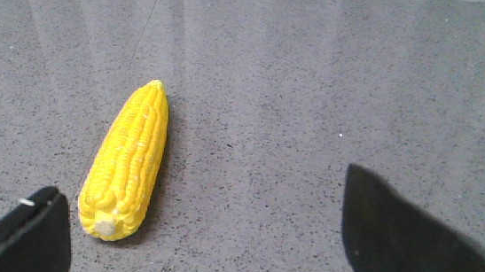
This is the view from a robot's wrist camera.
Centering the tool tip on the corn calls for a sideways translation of 2.2 inches to the left.
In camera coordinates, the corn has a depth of 12.4 inches.
